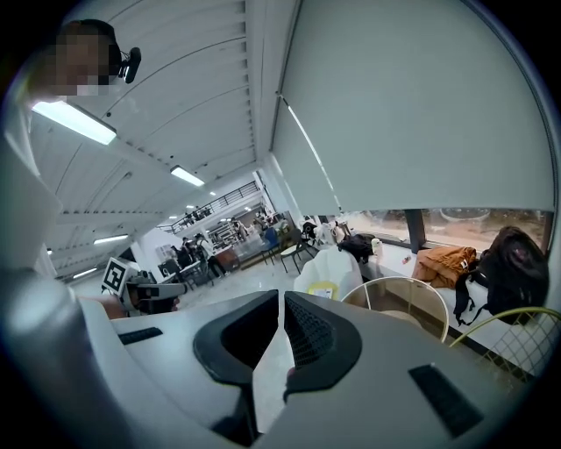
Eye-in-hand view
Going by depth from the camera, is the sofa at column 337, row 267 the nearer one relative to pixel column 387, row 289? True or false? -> False.
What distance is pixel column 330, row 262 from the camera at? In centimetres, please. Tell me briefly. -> Relative to the camera, pixel column 330, row 262 sits at a depth of 130.1 cm.
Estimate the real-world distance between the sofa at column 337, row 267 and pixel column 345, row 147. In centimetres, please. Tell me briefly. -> From the sofa at column 337, row 267 to pixel column 345, row 147 it is 107.4 cm.
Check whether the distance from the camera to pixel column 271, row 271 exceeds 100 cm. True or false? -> True.
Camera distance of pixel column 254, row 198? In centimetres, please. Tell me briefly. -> The distance from the camera to pixel column 254, row 198 is 466.9 cm.
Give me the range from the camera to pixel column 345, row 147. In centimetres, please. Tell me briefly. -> Pixel column 345, row 147 sits 97.2 cm from the camera.
